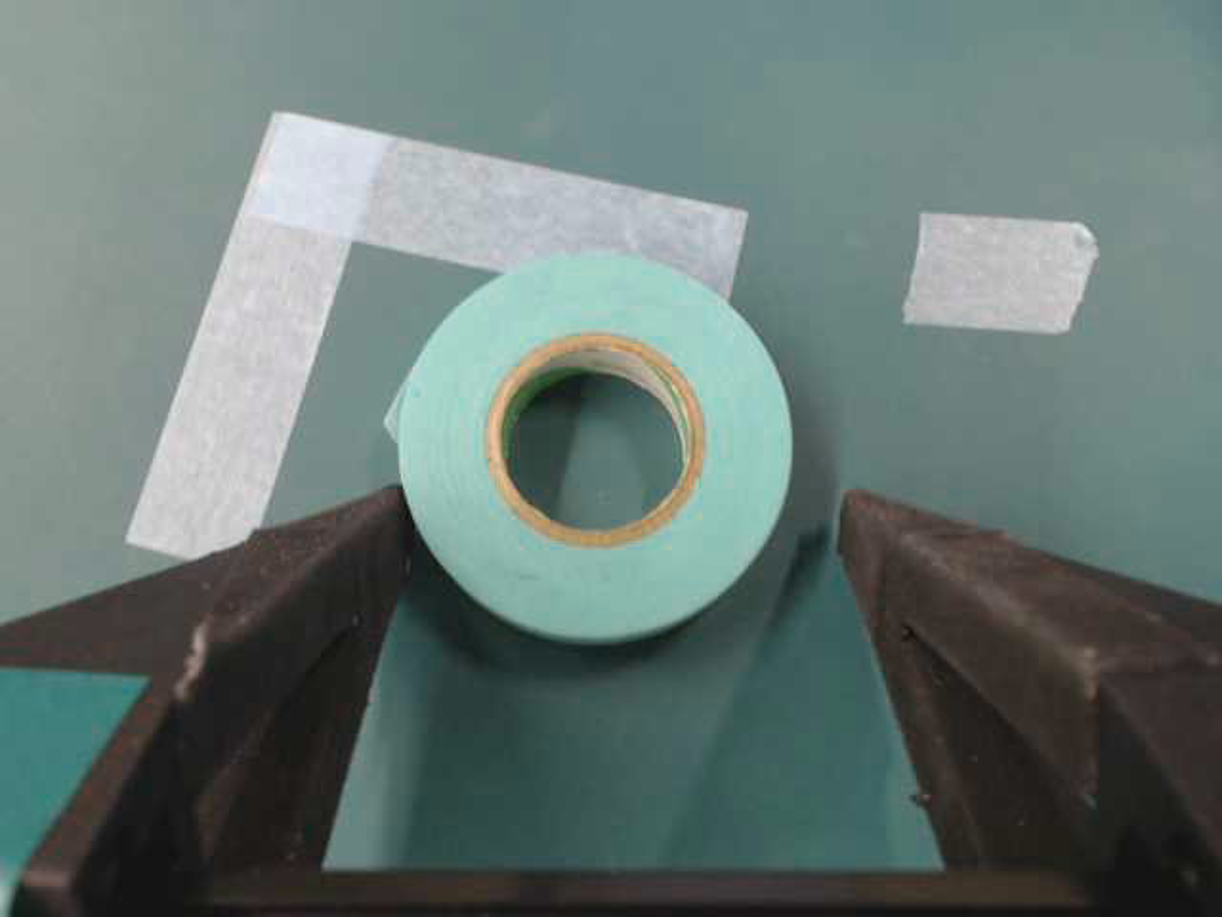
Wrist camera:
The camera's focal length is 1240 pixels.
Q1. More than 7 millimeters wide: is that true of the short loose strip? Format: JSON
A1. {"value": true}

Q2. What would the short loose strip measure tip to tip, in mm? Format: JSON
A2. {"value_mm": 26}

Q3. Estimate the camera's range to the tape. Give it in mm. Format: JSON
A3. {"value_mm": 180}

